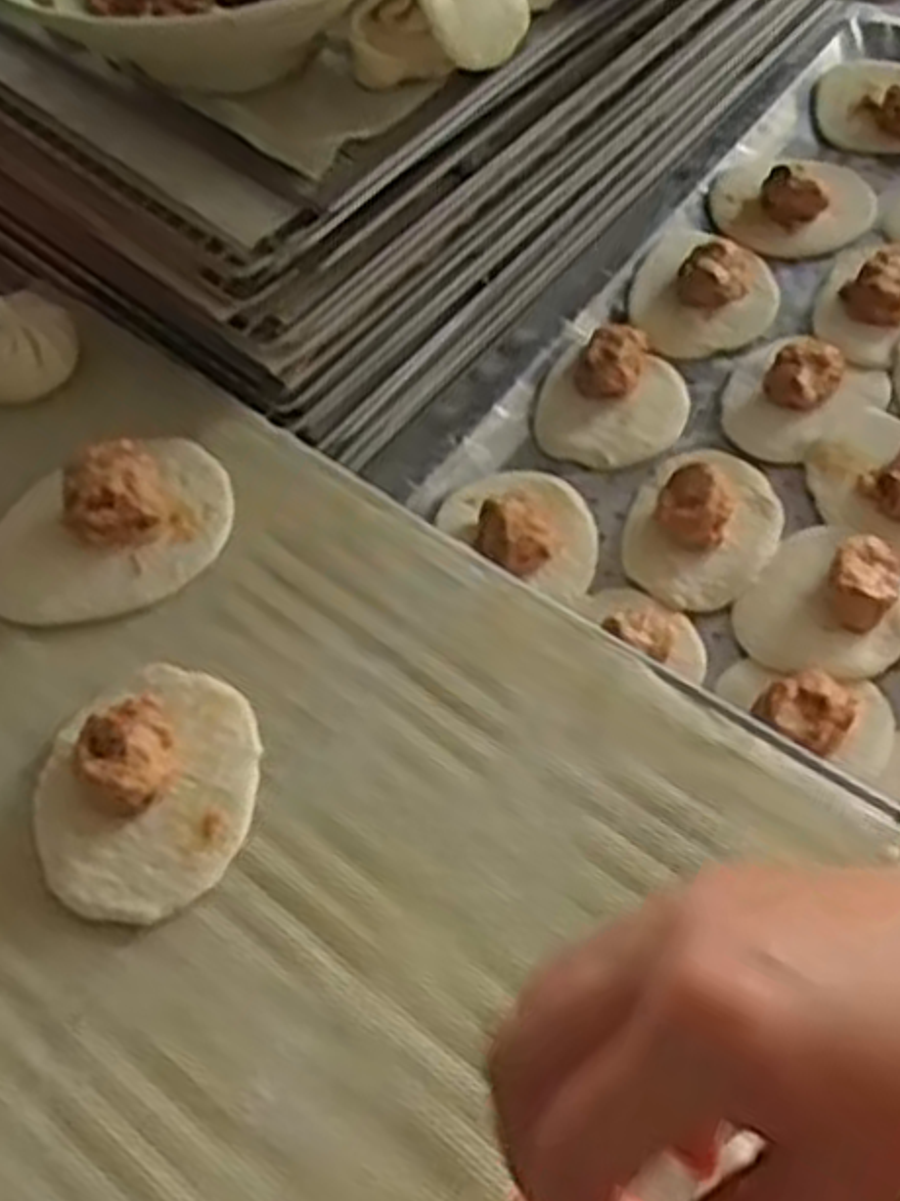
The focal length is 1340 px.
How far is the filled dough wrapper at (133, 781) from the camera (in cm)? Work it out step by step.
Endpoints: (147, 666), (146, 929)
Real size ≈ 10.2 cm
Apparent size = sqrt((147 - 146)^2 + (929 - 666)^2) = 263 px
Distance from the camera = focal length * real size / apparent size = 1340 * 10.2 / 263 = 52.0 cm
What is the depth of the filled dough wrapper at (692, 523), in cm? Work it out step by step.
Endpoints: (747, 463), (656, 599)
Real size ≈ 8.8 cm
Apparent size = sqrt((747 - 656)^2 + (599 - 463)^2) = 164 px
Distance from the camera = focal length * real size / apparent size = 1340 * 8.8 / 164 = 71.9 cm
